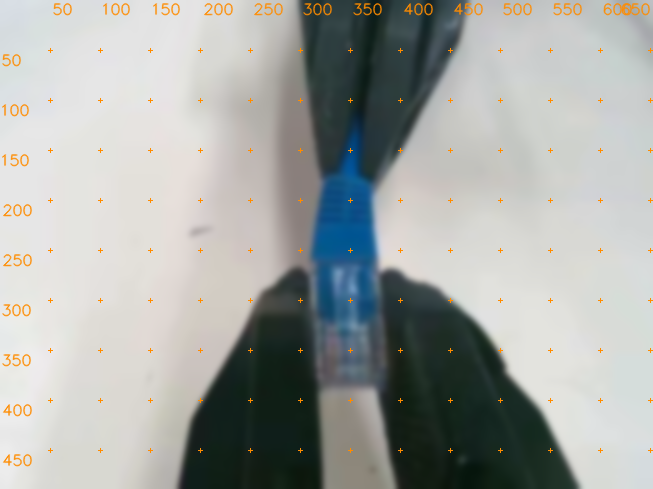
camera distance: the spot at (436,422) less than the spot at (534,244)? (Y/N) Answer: Y.
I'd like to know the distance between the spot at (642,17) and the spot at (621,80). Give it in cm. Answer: 4.5
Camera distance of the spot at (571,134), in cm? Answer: 18.8
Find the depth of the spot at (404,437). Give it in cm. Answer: 7.6
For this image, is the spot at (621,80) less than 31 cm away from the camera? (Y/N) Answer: Y.
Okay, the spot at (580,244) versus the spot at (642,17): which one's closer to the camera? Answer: spot at (580,244)
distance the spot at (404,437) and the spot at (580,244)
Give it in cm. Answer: 10.8
